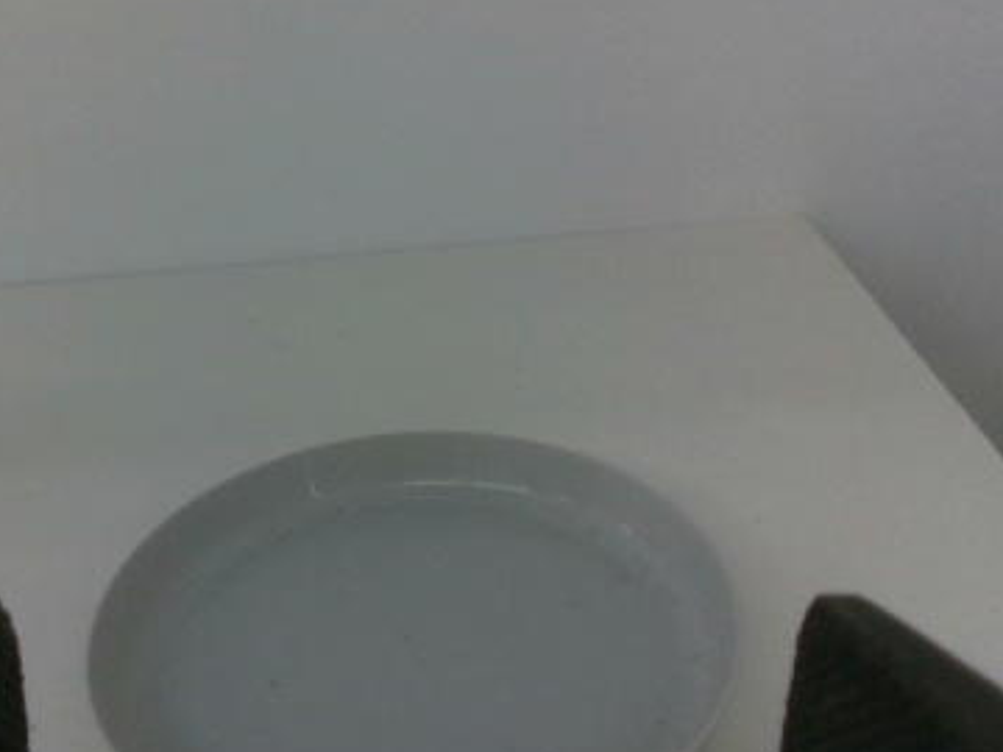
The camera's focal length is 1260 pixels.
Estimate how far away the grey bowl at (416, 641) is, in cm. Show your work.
True size ≈ 18.3 cm
Edges: (90, 644), (739, 644)
Size in pixels = 739 − 90 = 649 px
Depth = focal length × true size / size in pixels = 1260 × 18.3 / 649 = 35.5 cm
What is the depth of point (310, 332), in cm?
56.9
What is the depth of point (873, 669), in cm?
10.1
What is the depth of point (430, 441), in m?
0.445
